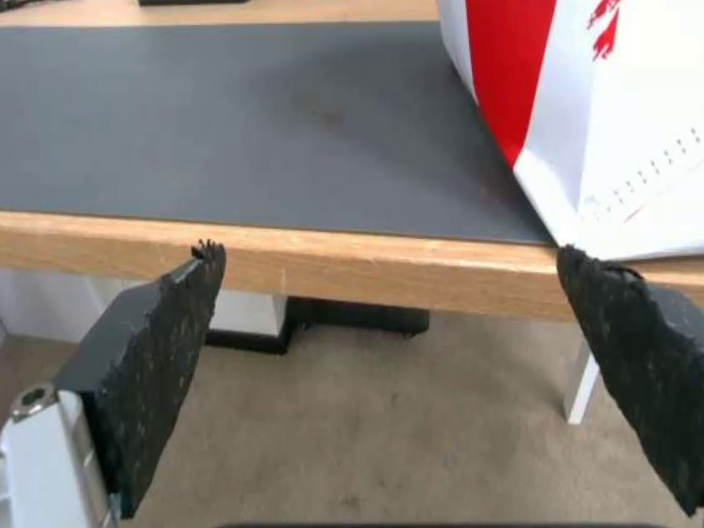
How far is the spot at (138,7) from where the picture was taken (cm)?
72.4 centimeters or so.

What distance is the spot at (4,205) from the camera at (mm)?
I'd say 260 millimeters.

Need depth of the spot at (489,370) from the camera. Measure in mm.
Close to 1137 millimeters.

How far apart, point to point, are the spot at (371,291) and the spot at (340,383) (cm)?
It's about 96.0 centimeters.

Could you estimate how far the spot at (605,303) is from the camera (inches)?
About 4.0 inches from the camera.

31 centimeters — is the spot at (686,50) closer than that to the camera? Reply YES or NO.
YES

